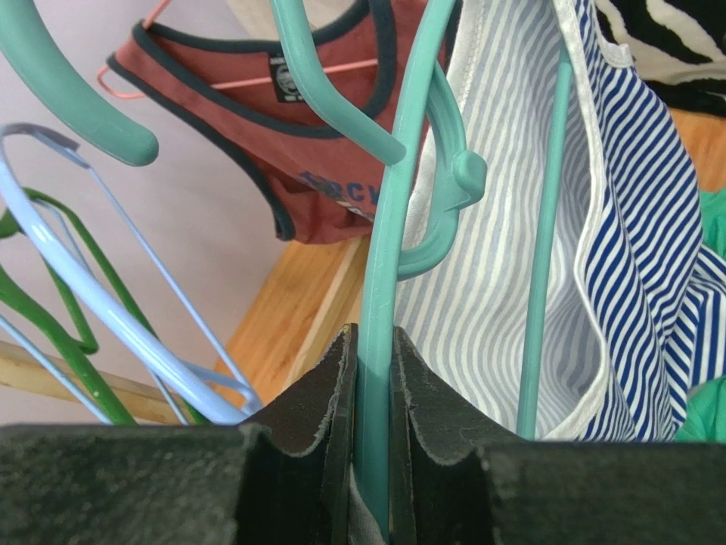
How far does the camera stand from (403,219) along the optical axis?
0.429 feet

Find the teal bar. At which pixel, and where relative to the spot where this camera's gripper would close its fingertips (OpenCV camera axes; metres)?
[386, 228], offset (0.003, -0.032, -0.020)

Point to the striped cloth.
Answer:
(658, 250)

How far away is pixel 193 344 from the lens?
2.602 ft

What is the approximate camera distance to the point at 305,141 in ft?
1.655

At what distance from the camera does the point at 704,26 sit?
545mm

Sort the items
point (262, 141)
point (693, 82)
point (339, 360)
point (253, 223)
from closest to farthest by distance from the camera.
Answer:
point (339, 360)
point (262, 141)
point (693, 82)
point (253, 223)

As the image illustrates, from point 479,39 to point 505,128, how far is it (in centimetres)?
3.8

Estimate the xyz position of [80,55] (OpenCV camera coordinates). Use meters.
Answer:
(-0.323, -0.248, 0.567)

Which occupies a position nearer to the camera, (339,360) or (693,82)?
(339,360)

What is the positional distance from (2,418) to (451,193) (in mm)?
698

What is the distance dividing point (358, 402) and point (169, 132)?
644mm

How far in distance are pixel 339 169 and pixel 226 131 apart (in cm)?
12.6

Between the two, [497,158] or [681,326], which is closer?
[497,158]

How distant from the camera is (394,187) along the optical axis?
0.132 m

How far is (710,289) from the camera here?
1.270 ft

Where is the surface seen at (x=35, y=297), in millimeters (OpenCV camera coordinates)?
(-401, 30, 606)

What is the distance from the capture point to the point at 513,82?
21.4 cm

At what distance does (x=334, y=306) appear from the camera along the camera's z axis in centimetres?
71.4
